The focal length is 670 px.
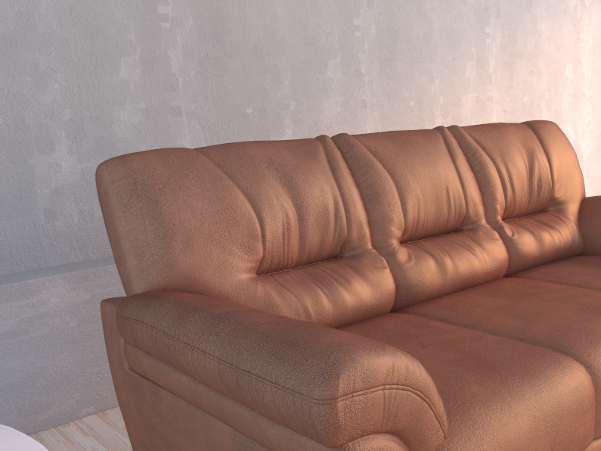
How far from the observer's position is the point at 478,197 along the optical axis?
232cm

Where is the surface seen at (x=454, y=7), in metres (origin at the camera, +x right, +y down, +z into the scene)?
(0.86, -1.21, 3.74)

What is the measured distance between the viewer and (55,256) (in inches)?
97.2

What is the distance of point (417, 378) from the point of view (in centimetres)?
111

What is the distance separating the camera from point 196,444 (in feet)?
4.68

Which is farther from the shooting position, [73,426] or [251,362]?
[73,426]

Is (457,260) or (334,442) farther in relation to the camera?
(457,260)

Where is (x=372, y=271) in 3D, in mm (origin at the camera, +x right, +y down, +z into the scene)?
(205, 131, 1918)

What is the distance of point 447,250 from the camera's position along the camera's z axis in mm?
2130

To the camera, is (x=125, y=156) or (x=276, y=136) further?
(x=276, y=136)

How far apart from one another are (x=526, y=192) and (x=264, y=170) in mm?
1159

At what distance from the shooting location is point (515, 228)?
2.39m

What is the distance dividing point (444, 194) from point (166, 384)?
1.16 metres

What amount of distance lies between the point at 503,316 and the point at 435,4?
232 centimetres

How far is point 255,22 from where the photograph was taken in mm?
2929

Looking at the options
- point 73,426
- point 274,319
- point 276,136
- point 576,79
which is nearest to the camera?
point 274,319

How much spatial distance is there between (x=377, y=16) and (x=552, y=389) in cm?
241

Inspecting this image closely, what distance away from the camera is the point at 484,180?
7.80 feet

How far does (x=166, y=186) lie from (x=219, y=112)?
1.26 metres

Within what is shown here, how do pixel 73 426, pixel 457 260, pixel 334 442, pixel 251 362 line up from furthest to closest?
pixel 73 426 → pixel 457 260 → pixel 251 362 → pixel 334 442

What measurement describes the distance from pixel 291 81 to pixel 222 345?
207 cm

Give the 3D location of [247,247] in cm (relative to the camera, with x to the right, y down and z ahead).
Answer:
(-14, 6, 173)

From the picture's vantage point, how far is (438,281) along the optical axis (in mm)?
2039
